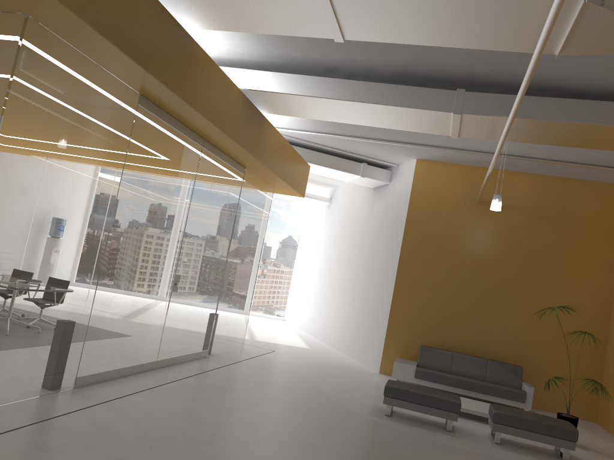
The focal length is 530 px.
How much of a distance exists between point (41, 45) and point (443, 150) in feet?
24.6

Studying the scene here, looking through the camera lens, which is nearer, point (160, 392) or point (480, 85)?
point (160, 392)

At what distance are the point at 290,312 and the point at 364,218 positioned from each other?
19.8 ft

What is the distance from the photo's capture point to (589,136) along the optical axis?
6772mm

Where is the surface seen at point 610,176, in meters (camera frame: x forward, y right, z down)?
(9.80, 5.60, -0.99)

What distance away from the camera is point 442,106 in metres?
6.78

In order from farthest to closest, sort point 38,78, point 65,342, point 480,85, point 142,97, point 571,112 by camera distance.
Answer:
point 480,85
point 571,112
point 142,97
point 65,342
point 38,78

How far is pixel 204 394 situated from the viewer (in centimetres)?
645

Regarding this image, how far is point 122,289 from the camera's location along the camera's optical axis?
6.24 metres

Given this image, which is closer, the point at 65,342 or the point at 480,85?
the point at 65,342

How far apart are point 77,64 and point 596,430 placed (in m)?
9.50

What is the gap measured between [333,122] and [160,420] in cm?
628

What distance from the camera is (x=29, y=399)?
5.03 metres

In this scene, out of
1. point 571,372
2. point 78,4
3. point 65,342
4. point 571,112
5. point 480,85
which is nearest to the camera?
point 78,4

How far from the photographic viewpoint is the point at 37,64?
4486mm

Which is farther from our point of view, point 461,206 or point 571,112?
point 461,206

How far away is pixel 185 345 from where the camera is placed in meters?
8.11

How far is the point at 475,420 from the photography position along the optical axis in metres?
7.98

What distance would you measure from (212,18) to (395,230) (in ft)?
22.6

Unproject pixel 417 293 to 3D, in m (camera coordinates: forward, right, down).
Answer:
(10.80, 2.24, 1.30)

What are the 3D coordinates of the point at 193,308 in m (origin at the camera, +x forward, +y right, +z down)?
(8.19, -1.74, 1.21)

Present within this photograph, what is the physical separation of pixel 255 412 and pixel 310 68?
182 inches

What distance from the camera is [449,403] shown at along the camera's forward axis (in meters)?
6.95
